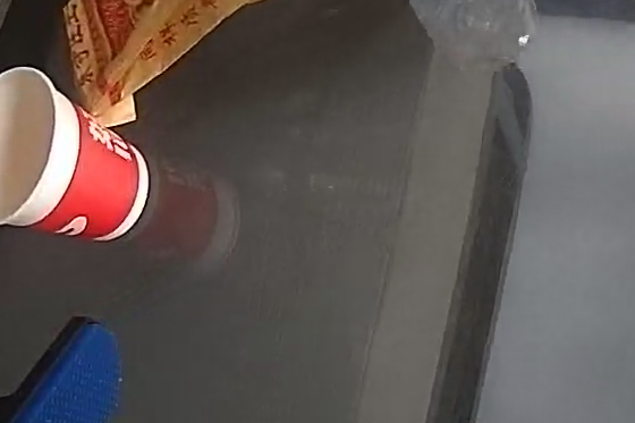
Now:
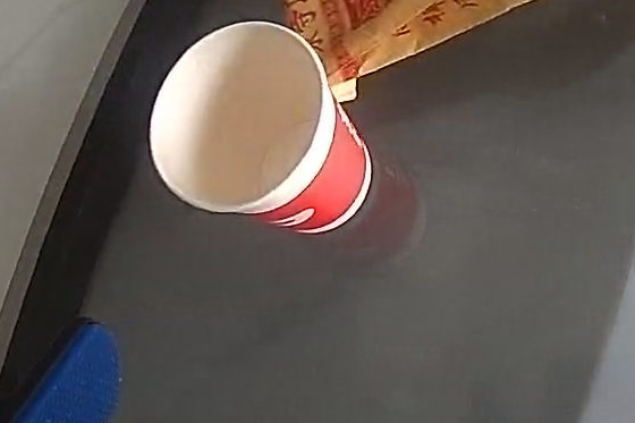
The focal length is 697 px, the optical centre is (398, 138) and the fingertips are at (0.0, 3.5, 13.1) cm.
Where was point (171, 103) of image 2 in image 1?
out of view
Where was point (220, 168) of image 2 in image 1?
[13, 191]
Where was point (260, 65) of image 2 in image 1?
[29, 101]
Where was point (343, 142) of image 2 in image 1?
[97, 154]
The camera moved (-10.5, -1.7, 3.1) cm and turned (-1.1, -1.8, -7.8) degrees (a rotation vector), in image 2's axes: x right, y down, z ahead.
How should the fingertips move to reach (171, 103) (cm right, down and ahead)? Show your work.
Same point in image 1: out of view, so can't triangulate
Depth ≈ 25.5 cm
Right of the camera ≈ -8.6 cm
Down from the camera ≈ -1.3 cm
Offset = (right, down, depth) − fingertips = (-8.6, -1.3, 25.5) − (0.0, 3.5, 13.1) = (-8.6, -4.8, 12.4) cm
Would the fingertips close on that exact spot? no
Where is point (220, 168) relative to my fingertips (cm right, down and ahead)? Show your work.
Same point in image 1: (13, 191)
Lens distortion: too large to triangulate
Depth ≈ 24.3 cm
Right of the camera = (x − centre x) × depth / focal length = (220 − 398) × 24.3 / 697 = -6.2 cm
Down from the camera = (y − centre y) × depth / focal length = (168 − 138) × 24.3 / 697 = 1.0 cm
Offset = (right, down, depth) − fingertips = (-6.2, 1.0, 24.3) − (0.0, 3.5, 13.1) = (-6.2, -2.5, 11.2) cm
Would the fingertips close on that exact spot? no
